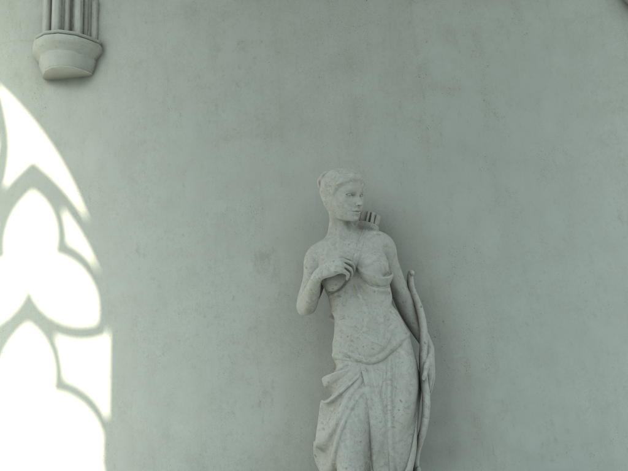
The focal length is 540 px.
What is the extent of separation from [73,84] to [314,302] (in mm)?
2734

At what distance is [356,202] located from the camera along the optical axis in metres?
3.48

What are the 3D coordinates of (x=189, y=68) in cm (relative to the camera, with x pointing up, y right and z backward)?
(133, -99, -433)

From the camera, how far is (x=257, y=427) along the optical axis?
3.82m

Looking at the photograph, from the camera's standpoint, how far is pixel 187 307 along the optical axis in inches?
158

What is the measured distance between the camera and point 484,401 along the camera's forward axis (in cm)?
370

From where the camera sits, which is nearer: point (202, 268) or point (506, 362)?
point (506, 362)

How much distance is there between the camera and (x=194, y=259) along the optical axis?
4.07 m

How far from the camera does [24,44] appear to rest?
4.51m

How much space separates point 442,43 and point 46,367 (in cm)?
385

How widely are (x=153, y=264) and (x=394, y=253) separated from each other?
5.98 feet

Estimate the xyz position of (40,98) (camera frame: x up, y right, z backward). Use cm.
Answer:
(111, -222, -441)

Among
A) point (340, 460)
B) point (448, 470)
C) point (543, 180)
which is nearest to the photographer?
point (340, 460)

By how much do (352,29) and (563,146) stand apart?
1817mm

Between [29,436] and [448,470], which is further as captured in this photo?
[29,436]

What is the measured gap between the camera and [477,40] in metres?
4.13

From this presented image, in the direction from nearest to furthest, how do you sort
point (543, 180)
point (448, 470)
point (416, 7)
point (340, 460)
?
1. point (340, 460)
2. point (448, 470)
3. point (543, 180)
4. point (416, 7)

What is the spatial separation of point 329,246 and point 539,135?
1793mm

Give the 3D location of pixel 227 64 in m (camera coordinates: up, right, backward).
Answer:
(1.36, -0.69, -4.30)

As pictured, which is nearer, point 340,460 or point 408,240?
point 340,460

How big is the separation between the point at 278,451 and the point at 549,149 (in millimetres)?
2888

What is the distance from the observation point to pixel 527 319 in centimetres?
376

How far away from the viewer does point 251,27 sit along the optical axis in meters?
4.33
